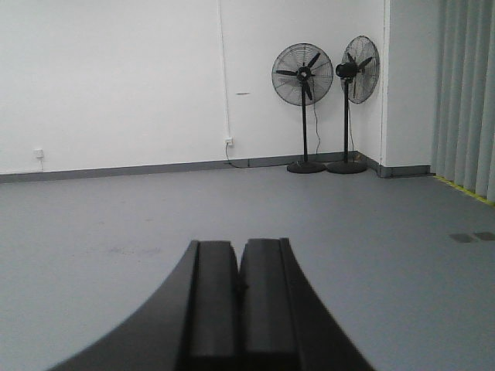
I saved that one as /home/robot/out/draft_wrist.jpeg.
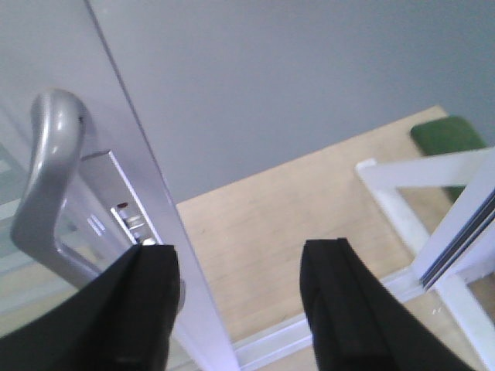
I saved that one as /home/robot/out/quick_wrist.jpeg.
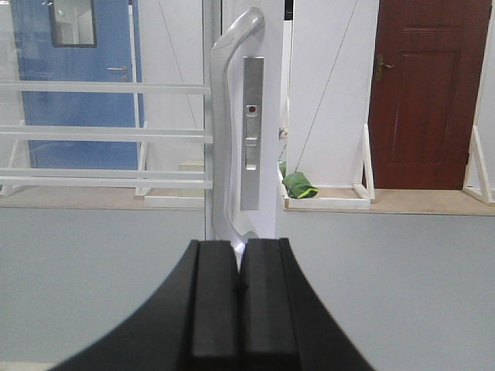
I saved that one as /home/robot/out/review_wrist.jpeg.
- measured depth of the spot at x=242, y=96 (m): 0.5
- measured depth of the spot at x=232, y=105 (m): 0.5
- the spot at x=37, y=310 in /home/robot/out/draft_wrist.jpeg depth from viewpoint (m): 1.8
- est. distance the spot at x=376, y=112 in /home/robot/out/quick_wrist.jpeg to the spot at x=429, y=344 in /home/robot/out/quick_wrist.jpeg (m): 1.6
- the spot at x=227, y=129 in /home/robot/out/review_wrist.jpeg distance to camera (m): 0.5
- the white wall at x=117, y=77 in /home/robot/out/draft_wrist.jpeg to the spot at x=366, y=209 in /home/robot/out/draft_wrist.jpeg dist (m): 2.8
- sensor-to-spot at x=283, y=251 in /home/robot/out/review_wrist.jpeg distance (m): 0.1
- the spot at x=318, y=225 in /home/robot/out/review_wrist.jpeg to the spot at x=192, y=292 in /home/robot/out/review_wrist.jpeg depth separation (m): 2.1
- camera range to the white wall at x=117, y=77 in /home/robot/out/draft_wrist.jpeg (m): 4.0
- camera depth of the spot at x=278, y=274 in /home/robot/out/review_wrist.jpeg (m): 0.1
